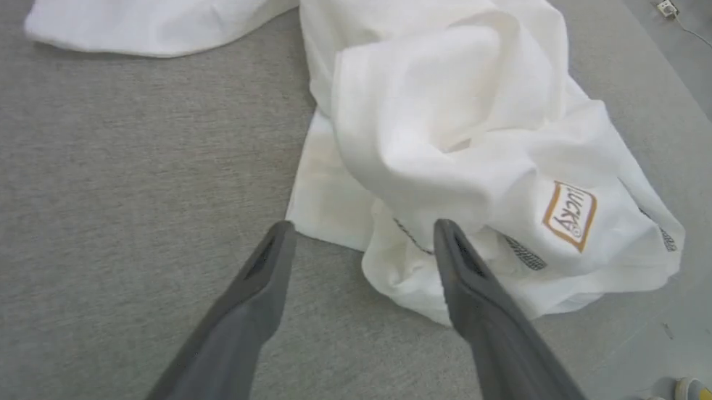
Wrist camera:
Quick one: the surface at (x=219, y=374) nearer the lens than the garment @ (x=457, y=118)? Answer yes or no. yes
Quick one: the surface at (x=171, y=14) nearer the lens than the surface at (x=11, y=161)? Answer yes or no. no
Quick one: the surface at (x=406, y=63) nearer the lens than the surface at (x=106, y=40)? Answer yes or no. yes
Quick one: the surface at (x=349, y=119) nearer the lens than the surface at (x=625, y=122)? Answer yes or no. yes
How far apart, point to point, are the surface at (x=625, y=122) and the garment @ (x=457, y=118) (mm)? Number only. 282
